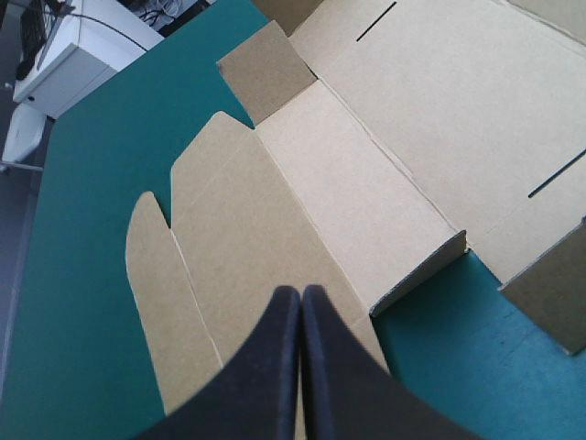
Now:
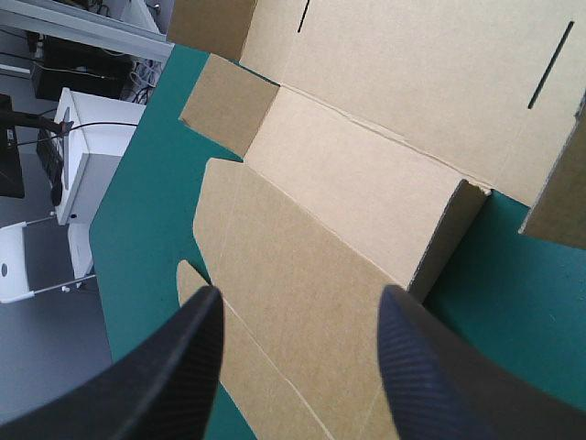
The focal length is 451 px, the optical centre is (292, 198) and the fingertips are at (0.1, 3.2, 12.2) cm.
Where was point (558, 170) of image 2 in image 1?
[550, 254]
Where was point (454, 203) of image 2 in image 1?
[443, 250]
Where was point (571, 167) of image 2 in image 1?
[561, 256]
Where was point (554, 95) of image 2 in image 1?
[553, 196]
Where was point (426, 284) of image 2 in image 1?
[386, 304]
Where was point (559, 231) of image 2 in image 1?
[527, 301]
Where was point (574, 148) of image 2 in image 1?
[569, 243]
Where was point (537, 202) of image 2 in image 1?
[524, 272]
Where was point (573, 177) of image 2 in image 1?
[558, 264]
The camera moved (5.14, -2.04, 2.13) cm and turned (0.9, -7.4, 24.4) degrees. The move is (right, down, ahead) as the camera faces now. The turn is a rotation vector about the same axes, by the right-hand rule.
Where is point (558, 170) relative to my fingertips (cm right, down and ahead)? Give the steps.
In image 1: (550, 254)
Lens distortion: small
Corrected for the turn = (550, 254) rotated by (-0.9, 7.4, -24.4) degrees = (634, 132)
Shift in x = 634 - 558 = 76 px
Pixels from centre = 634 - 292 = 342 px
Depth = (focal length * move right - pixels from centre * move ahead) / shift = (451 * 5.14 - 342 * 2.13) / 76 = (2318.14 - 728.46) / 76 = 1589.68 / 76 = 20.9 cm
Right of the camera = (x - centre x) * depth / focal length = (558 - 292) * 20.9 / 451 = 12.3 cm
Down from the camera = (y - centre y) * depth / focal length = (170 - 198) * 20.9 / 451 = -1.3 cm
From the fingertips = (right, down, depth) - fingertips = (12.3, -1.3, 20.9) - (0.1, 3.2, 12.2) = (12.2, -4.5, 8.7) cm
Would the fingertips close on that exact spot? no
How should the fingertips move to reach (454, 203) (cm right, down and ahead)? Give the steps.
In image 1: (443, 250)
Lens distortion: small
Corrected for the turn = (443, 250) rotated by (-0.9, 7.4, -24.4) degrees = (520, 176)
Shift in x = 520 - 454 = 66 px
Pixels from centre = 520 - 292 = 228 px
Depth = (focal length * move right - pixels from centre * move ahead) / shift = (451 * 5.14 - 228 * 2.13) / 66 = (2318.14 - 485.64) / 66 = 1832.5 / 66 = 27.8 cm
Right of the camera = (x - centre x) * depth / focal length = (454 - 292) * 27.8 / 451 = 10.0 cm
Down from the camera = (y - centre y) * depth / focal length = (203 - 198) * 27.8 / 451 = 0.3 cm
From the fingertips = (right, down, depth) - fingertips = (10.0, 0.3, 27.8) - (0.1, 3.2, 12.2) = (9.9, -2.9, 15.6) cm
Would the fingertips close on that exact spot? no
